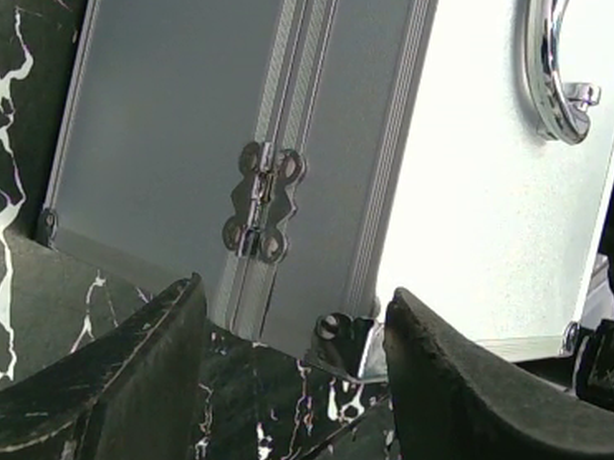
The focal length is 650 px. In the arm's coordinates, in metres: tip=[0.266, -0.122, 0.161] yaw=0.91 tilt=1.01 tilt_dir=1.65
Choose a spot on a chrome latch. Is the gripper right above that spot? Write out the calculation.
Chrome latch: pixel (272, 172)
Spot straight below the gripper: (244, 281)
Gap right in the image ≈ 0.012 m
Gap up in the image ≈ 0.025 m
Image right, in the arm's axes = (cos(yaw), sin(yaw)) = (cos(0.91), sin(0.91)) = (0.614, 0.790)
Image up, in the arm's axes = (-sin(yaw), cos(yaw)) = (-0.790, 0.614)
Move = gap right × image right + gap up × image up = 0.012 × (0.614, 0.790) + 0.025 × (-0.790, 0.614) = (-0.012, 0.025) m
Goal = tip + move = (0.266, -0.122) + (-0.012, 0.025) = (0.254, -0.097) m
Length of the move = √((-0.012)² + 0.025²) = 0.028 m
Lined up (within 0.02 m)? 0.028 ≥ 0.02, so no
